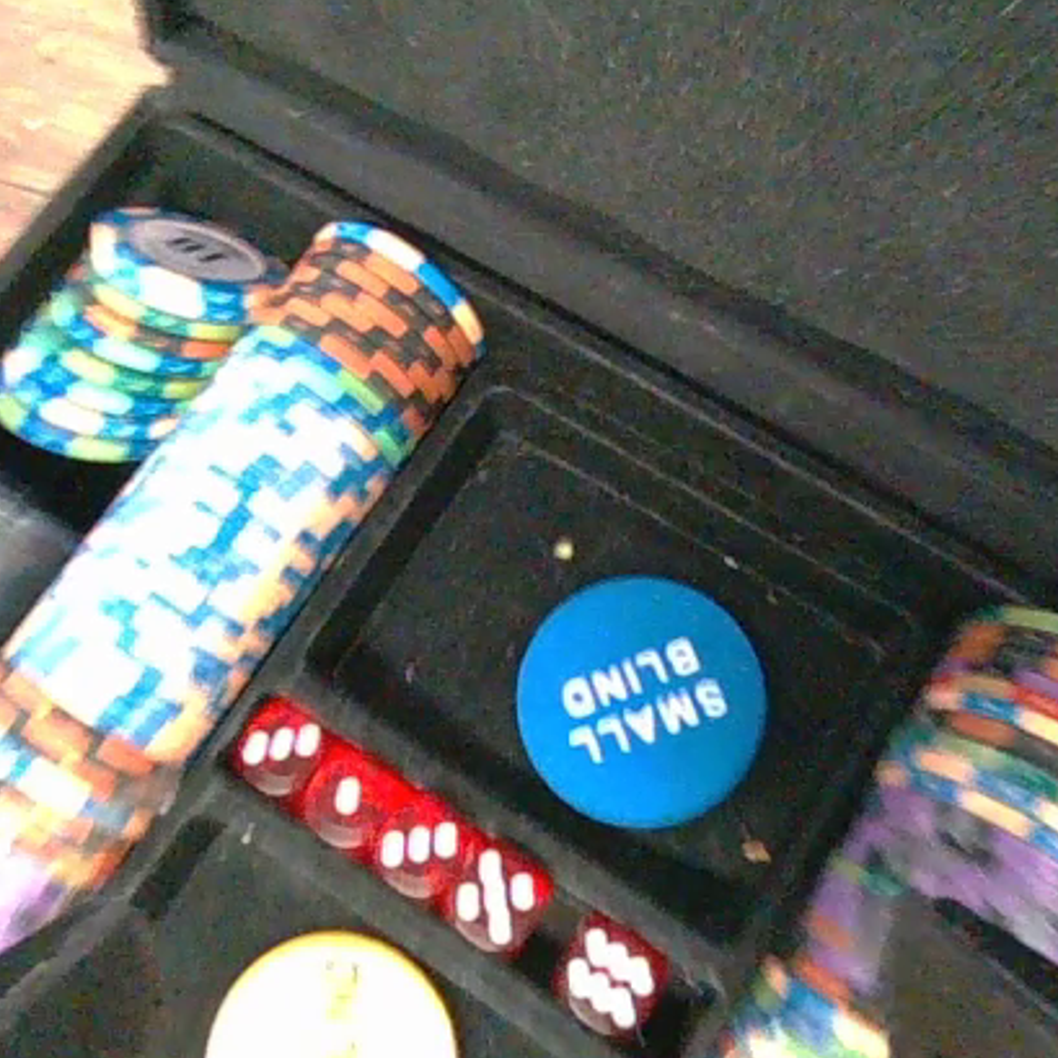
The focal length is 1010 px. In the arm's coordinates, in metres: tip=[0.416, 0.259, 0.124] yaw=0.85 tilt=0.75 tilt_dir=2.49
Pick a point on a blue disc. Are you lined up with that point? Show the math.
Blue disc: at (642, 684)
Spot straight below the gripper: (549, 939)
Gap right in the image ≈ 0.019 m
Gap up in the image ≈ 0.047 m
Image right, in the arm's axes = (cos(yaw), sin(yaw)) = (cos(0.85), sin(0.85)) = (0.660, 0.751)
Image up, in the arm's axes = (-sin(yaw), cos(yaw)) = (-0.751, 0.660)
Move = gap right × image right + gap up × image up = 0.019 × (0.660, 0.751) + 0.047 × (-0.751, 0.660) = (-0.023, 0.045) m
Goal = tip + move = (0.416, 0.259) + (-0.023, 0.045) = (0.393, 0.304) m
Distance to move = √((-0.023)² + 0.045²) = 0.051 m
Lined up (within 0.02 m)? 0.051 ≥ 0.02, so no
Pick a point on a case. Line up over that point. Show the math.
Case: at (901, 298)
Spot straight below the gripper: (549, 939)
Gap right in the image ≈ 0.061 m
Gap up in the image ≈ 0.102 m
Image right, in the arm's axes = (cos(yaw), sin(yaw)) = (cos(0.85), sin(0.85)) = (0.660, 0.751)
Image up, in the arm's axes = (-sin(yaw), cos(yaw)) = (-0.751, 0.660)
Move = gap right × image right + gap up × image up = 0.061 × (0.660, 0.751) + 0.102 × (-0.751, 0.660) = (-0.036, 0.113) m
Goal = tip + move = (0.416, 0.259) + (-0.036, 0.113) = (0.380, 0.372) m
Distance to move = √((-0.036)² + 0.113²) = 0.119 m
Already lined up (within 0.02 m)? 0.119 ≥ 0.02, so no
